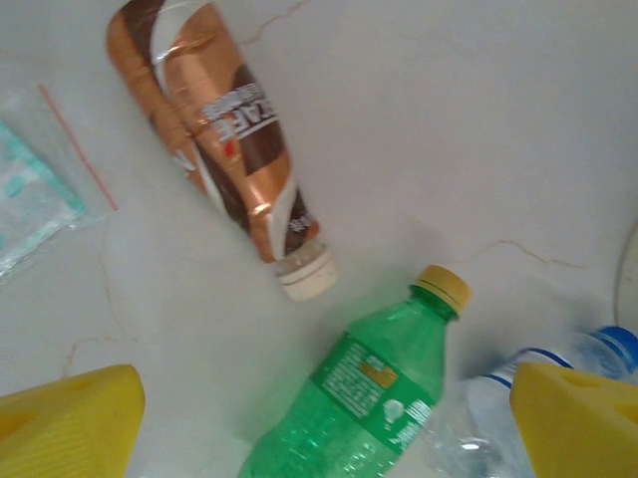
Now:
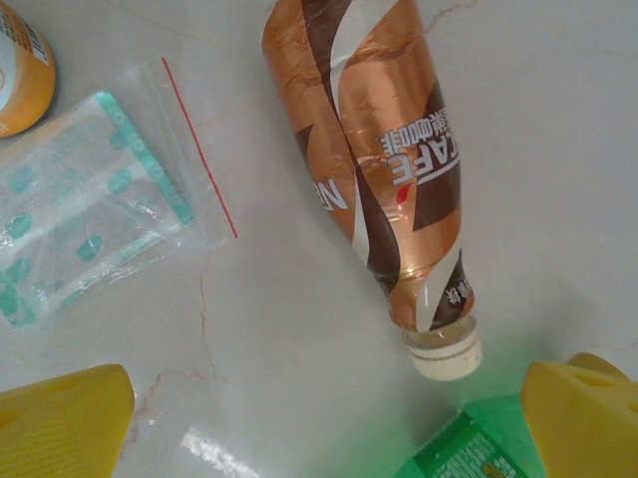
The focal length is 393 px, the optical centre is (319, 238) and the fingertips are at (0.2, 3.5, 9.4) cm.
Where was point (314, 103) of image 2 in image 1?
[152, 93]
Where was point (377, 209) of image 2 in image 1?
[215, 164]
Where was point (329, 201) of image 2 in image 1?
[184, 168]
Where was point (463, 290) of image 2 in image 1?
[304, 220]
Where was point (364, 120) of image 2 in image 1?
[187, 98]
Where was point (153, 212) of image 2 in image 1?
[48, 207]
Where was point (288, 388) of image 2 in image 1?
[191, 337]
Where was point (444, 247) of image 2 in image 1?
[277, 187]
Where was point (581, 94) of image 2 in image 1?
[389, 69]
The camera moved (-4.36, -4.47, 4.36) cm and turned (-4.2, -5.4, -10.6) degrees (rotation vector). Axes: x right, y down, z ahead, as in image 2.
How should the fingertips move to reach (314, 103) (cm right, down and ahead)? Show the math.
Same point in image 1: (152, 93)
Lens distortion: small
Without the rotation = (152, 93) rotated by (4.2, 5.4, 10.6) degrees = (221, 39)
Disparity in x = 221 − 314 = -93 px
Pixels from centre = 221 − 319 = -98 px
Depth = (focal length × move right − pixels from centre × move ahead) ÷ disparity = (393 × (-4.36) − (-98) × 4.36) ÷ (-93) = (-1713.48 − (-427.28)) ÷ (-93) = -1286.2 ÷ (-93) = 13.8 cm
Right of the camera = (x − centre x) × depth ÷ focal length = (314 − 319) × 13.8 ÷ 393 = -0.2 cm
Down from the camera = (y − centre y) × depth ÷ focal length = (103 − 238) × 13.8 ÷ 393 = -4.7 cm
From the fingertips = (right, down, depth) − fingertips = (-0.2, -4.7, 13.8) − (0.2, 3.5, 9.4) = (-0.4, -8.2, 4.4) cm
Would closing now pinch that exact spot? no
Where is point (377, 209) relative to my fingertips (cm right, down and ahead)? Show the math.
Same point in image 1: (215, 164)
Lens distortion: small
Without the rotation = (215, 164) rotated by (4.2, 5.4, 10.6) degrees = (270, 121)
Disparity in x = 270 − 377 = -107 px
Pixels from centre = 270 − 319 = -49 px
Depth = (focal length × move right − pixels from centre × move ahead) ÷ disparity = (393 × (-4.36) − (-49) × 4.36) ÷ (-107) = (-1713.48 − (-213.64)) ÷ (-107) = -1499.84 ÷ (-107) = 14.0 cm
Right of the camera = (x − centre x) × depth ÷ focal length = (377 − 319) × 14.0 ÷ 393 = 2.1 cm
Down from the camera = (y − centre y) × depth ÷ focal length = (209 − 238) × 14.0 ÷ 393 = -1.0 cm
From the fingertips = (right, down, depth) − fingertips = (2.1, -1.0, 14.0) − (0.2, 3.5, 9.4) = (1.9, -4.5, 4.6) cm
Would closing now pinch that exact spot? no
